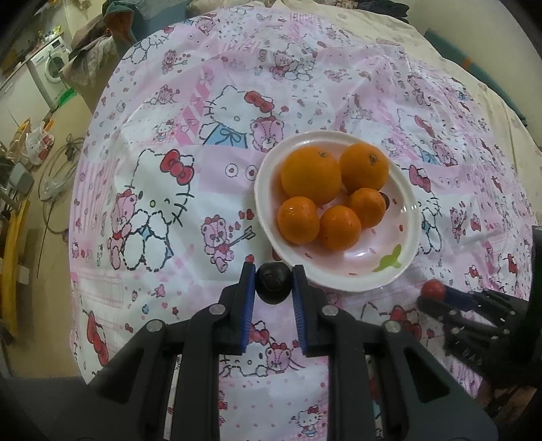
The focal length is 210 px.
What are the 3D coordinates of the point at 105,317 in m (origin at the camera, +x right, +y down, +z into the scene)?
(-0.161, 0.096, 0.135)

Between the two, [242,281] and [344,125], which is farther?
[344,125]

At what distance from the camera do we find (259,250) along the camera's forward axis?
198 millimetres

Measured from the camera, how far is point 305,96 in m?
0.290

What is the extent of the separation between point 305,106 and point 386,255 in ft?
0.753

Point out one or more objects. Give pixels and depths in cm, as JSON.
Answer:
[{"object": "plate", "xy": [411, 233], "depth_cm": 20.3}, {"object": "dark round fruit", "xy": [272, 283], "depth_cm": 10.9}]

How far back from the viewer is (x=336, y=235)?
0.605ft

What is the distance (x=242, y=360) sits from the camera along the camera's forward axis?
14.9cm

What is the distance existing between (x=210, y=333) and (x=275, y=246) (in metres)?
0.117

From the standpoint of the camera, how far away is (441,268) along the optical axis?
0.664ft

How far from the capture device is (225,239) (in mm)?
192

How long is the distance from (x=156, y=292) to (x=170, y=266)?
0.091 feet

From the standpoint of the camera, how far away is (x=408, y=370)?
1.62 inches

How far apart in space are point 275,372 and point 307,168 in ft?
0.619

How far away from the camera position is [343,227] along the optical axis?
18.3 centimetres

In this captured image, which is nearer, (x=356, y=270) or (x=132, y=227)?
(x=132, y=227)

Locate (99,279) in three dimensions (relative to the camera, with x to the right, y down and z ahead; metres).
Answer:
(-0.184, 0.066, 0.158)
